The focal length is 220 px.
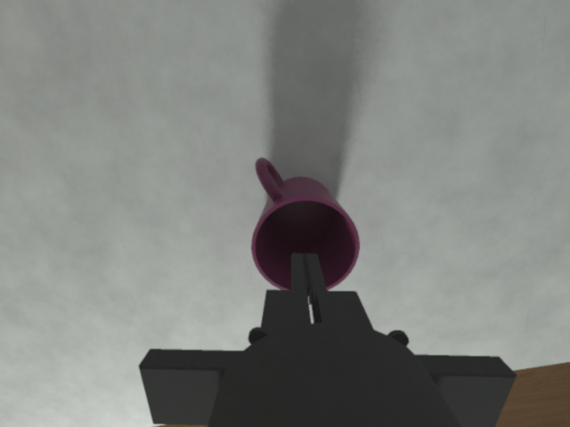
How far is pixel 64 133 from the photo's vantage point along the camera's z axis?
0.856ft

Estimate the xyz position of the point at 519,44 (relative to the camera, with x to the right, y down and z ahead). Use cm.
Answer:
(23.6, -17.0, 22.3)

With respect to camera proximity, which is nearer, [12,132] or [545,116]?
[545,116]

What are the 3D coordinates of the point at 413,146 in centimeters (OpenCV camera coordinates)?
(14.8, -7.7, 25.4)

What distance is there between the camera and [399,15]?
0.716ft

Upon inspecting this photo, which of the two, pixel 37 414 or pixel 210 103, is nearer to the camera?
pixel 210 103

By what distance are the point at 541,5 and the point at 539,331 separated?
410mm

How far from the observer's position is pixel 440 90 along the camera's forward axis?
23.6 centimetres

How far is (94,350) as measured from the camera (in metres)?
0.361

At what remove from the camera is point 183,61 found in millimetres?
235

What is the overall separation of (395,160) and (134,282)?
387 millimetres

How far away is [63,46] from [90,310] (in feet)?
1.133

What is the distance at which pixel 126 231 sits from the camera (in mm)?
296

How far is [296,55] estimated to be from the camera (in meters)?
0.231

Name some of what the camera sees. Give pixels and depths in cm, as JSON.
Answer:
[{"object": "mug", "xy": [301, 229], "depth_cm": 28.4}]

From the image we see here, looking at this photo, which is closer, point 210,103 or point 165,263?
point 210,103

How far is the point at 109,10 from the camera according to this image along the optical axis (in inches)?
8.81

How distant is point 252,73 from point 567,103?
0.339 meters
